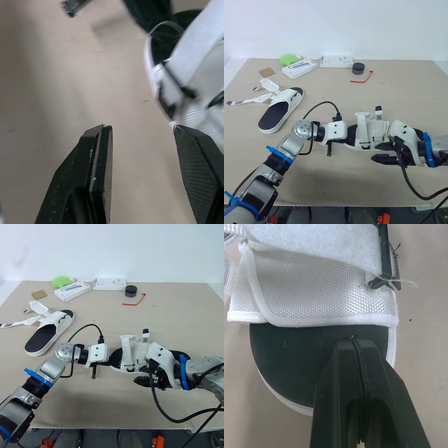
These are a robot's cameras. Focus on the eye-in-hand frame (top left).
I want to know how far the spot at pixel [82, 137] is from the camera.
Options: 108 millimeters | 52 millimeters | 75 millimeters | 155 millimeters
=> 75 millimeters
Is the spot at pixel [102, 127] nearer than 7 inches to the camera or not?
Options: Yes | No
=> Yes
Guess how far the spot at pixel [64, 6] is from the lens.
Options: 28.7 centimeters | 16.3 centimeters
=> 16.3 centimeters
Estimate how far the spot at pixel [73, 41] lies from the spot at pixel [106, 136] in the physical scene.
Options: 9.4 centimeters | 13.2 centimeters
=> 13.2 centimeters
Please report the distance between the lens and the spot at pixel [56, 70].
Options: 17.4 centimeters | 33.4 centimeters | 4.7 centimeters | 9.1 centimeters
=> 17.4 centimeters
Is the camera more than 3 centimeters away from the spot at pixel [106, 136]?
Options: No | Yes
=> Yes
